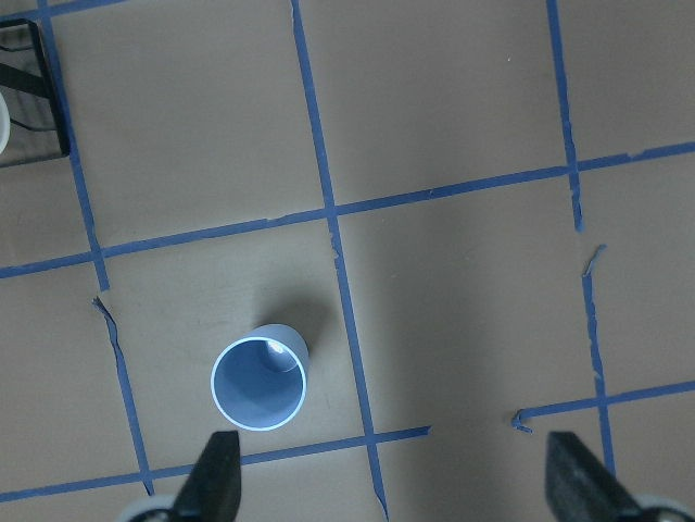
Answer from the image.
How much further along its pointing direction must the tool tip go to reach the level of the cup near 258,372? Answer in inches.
Looks like 13.2 in.
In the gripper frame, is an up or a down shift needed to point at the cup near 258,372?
It's down in the gripper's frame.
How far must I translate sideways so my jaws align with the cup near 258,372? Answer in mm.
Maybe 107 mm left.
